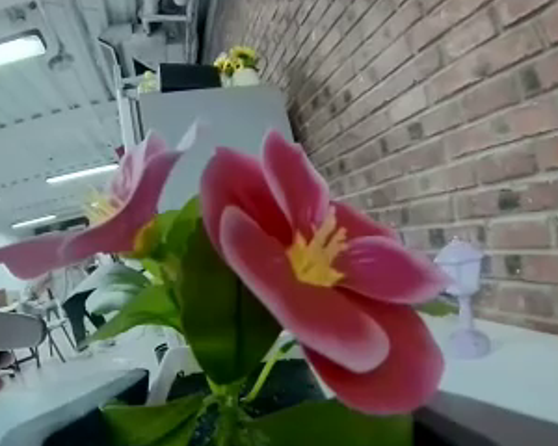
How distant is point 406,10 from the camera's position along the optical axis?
19.66 inches

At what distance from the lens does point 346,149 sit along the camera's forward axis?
815 mm

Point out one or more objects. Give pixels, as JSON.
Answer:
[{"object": "flowers", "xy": [302, 261]}]

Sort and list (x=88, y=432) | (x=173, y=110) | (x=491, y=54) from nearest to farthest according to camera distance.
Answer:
(x=88, y=432) < (x=491, y=54) < (x=173, y=110)

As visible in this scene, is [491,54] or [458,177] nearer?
[491,54]

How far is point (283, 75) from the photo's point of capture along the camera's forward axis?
105.9 centimetres

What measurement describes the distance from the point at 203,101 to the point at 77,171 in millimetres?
3989

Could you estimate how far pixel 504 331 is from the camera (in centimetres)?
41.7

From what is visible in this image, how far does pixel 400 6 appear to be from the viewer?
1.672ft

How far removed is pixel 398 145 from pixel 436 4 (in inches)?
12.27

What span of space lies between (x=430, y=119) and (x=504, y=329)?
430mm

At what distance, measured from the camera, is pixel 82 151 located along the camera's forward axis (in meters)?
3.64

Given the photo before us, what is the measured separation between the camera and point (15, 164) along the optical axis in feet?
10.55

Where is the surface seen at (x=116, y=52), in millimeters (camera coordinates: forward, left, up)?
(1822, 1248, 1357)

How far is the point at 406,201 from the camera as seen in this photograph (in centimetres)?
64.6

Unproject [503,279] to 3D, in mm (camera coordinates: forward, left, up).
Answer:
(445, -417, -100)

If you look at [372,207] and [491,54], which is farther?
[372,207]

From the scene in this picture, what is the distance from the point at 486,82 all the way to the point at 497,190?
0.19 metres
